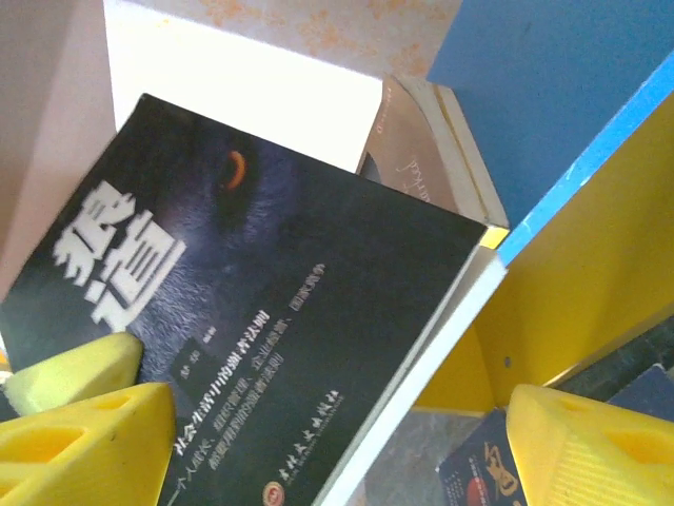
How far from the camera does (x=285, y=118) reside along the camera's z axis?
631 millimetres

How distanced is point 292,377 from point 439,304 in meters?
0.044

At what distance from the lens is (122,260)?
0.172 m

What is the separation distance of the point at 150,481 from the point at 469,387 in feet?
1.149

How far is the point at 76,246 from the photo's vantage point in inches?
7.78

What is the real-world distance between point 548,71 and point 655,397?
186 millimetres

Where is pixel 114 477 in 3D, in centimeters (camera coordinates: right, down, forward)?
(-3.9, 3.9, 7.0)

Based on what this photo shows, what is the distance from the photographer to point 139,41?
53.4 centimetres

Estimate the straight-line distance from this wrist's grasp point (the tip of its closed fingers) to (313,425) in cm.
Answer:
1.5

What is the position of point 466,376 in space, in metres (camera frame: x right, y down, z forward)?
(0.119, 0.121, 0.391)

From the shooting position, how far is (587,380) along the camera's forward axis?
0.306m

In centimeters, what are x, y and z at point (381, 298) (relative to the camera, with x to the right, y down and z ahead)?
(1.1, 1.3, 10.8)

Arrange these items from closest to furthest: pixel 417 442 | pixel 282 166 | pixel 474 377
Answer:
pixel 282 166 → pixel 474 377 → pixel 417 442

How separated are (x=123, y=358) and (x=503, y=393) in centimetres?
33.6

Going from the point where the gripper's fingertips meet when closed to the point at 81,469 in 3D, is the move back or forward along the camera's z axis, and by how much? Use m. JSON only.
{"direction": "back", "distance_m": 0.032}

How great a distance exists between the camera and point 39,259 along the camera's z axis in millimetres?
212

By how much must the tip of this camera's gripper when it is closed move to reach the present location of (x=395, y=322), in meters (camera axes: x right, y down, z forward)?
(0.013, -0.017, 0.010)

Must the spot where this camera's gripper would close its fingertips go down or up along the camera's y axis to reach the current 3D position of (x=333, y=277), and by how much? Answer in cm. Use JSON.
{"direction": "up", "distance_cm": 2.7}

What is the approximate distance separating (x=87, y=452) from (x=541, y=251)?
1.196ft

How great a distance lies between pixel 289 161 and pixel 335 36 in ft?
1.478

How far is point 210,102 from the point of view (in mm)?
611

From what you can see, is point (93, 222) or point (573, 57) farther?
point (93, 222)

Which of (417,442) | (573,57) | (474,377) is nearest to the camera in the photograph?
(573,57)

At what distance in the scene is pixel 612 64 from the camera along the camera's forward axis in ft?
0.512

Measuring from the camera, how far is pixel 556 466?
0.244 feet

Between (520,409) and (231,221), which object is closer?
(520,409)

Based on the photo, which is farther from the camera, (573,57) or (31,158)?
(31,158)
